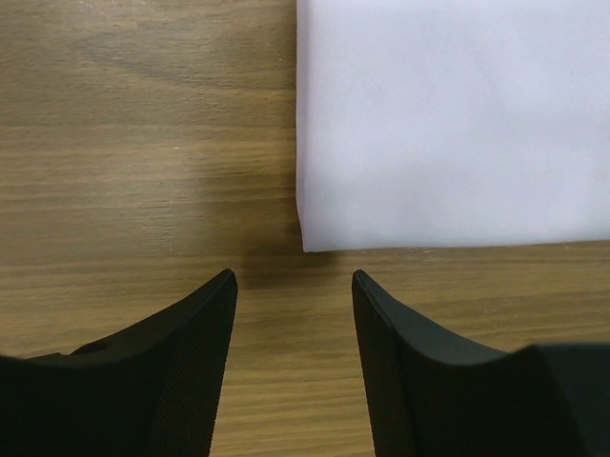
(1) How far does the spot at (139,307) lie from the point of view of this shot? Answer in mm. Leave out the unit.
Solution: 165
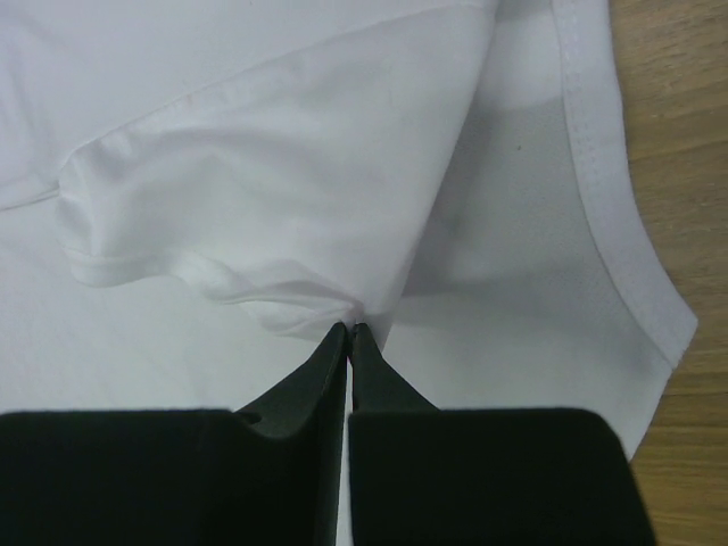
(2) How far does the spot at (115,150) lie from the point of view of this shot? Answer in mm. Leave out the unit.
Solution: 201
